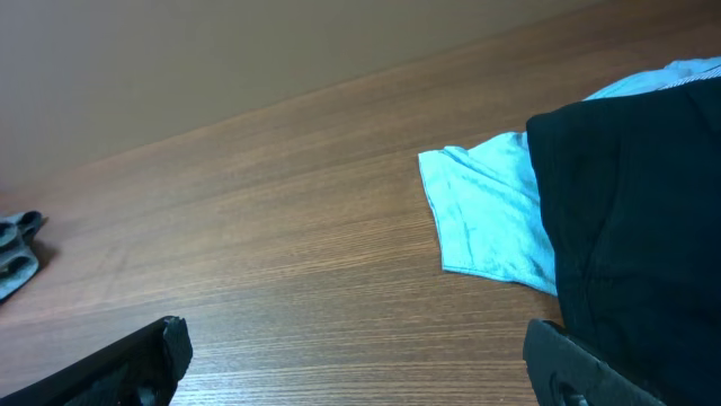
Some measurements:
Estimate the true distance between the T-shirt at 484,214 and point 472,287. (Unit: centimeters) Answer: About 7cm, straight-line.
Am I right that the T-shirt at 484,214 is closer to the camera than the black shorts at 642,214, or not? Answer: No.
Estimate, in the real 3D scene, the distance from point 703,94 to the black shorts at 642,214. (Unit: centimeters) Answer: I get 12cm.
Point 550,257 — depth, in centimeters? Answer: About 25cm from the camera.
